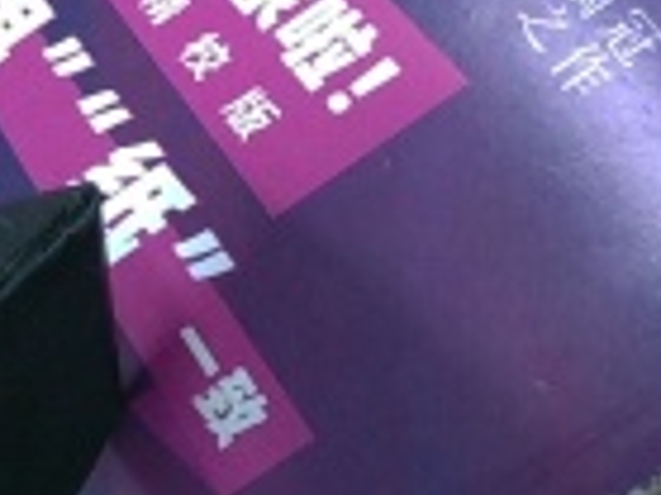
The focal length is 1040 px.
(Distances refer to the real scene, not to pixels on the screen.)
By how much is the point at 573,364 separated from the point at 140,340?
0.038m

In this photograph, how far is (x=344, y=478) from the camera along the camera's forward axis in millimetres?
95

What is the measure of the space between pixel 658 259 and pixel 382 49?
0.036 meters

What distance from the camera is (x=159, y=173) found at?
113mm

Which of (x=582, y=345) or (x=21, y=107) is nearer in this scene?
(x=582, y=345)

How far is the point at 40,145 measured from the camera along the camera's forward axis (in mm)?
107

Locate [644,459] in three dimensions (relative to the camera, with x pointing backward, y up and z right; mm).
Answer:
(-83, -17, 26)

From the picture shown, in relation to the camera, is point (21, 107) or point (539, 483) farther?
point (21, 107)

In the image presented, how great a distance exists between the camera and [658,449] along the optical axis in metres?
0.084

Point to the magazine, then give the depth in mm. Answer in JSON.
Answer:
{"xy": [416, 73], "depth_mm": 104}

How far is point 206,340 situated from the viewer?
3.80 inches

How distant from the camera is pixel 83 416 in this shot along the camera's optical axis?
0.284 ft

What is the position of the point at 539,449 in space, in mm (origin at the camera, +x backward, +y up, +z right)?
(-89, -17, 18)

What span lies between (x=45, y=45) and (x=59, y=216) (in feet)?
0.154

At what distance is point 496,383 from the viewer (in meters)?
0.092

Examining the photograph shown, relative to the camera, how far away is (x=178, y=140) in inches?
4.45
